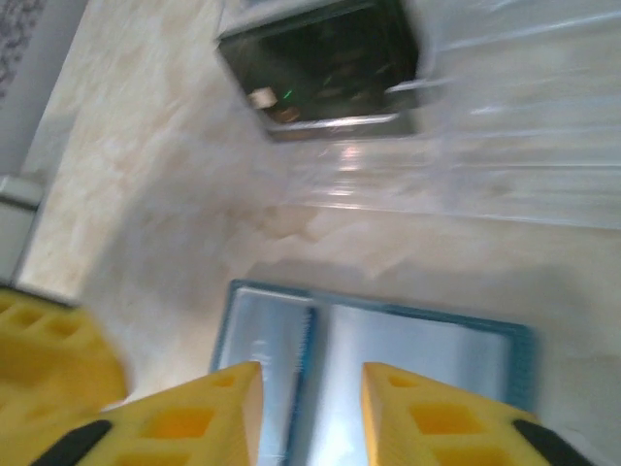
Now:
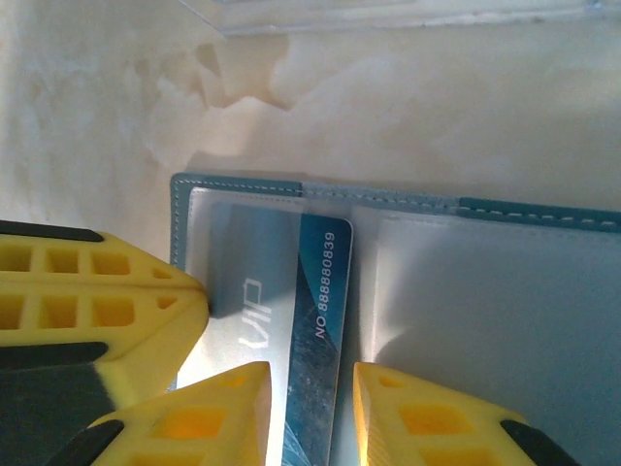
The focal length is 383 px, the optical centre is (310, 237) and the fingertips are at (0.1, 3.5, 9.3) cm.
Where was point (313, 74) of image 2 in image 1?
[330, 227]
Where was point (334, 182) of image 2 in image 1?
[328, 290]
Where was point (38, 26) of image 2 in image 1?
[161, 183]
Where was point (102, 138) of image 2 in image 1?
[191, 251]
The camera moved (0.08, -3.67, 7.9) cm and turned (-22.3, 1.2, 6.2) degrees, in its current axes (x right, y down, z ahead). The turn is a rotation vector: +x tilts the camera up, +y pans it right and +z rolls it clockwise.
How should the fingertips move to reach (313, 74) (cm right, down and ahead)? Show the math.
Match in image 1: (330, 227)
Lens distortion: small
Without the rotation = (330, 227) rotated by (22.3, -1.2, -6.2) degrees = (313, 67)
Parallax in y = 67 - 74 = -7 px, too small to triangulate
Depth by eye ≈ 10.4 cm
Right of the camera = (x - centre x) · depth / focal length = (313 - 310) · 10.4 / 383 = 0.1 cm
Down from the camera = (y - centre y) · depth / focal length = (74 - 237) · 10.4 / 383 = -4.4 cm
Offset = (right, down, depth) - fingertips = (0.1, -4.4, 10.4) - (0.1, 3.5, 9.3) = (0.0, -7.9, 1.1) cm
Between the fingers? no
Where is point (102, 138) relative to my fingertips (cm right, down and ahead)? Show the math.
Match in image 1: (191, 251)
Lens distortion: small
Without the rotation = (191, 251) rotated by (22.3, -1.2, -6.2) degrees = (169, 111)
Parallax in x = 169 - 102 = 67 px
Pixels from centre = 169 - 310 = -141 px
Depth = (focal length · move right - pixels from centre · move ahead) / parallax = (383 · 0.08 - (-141) · 7.9) / 67 = (30.64 - (-1113.9)) / 67 = 1144.54 / 67 = 17.1 cm
Right of the camera ≈ -9.5 cm
Down from the camera ≈ -4.4 cm
Offset = (right, down, depth) - fingertips = (-9.5, -4.4, 17.1) - (0.1, 3.5, 9.3) = (-9.6, -7.9, 7.8) cm
Between the fingers? no
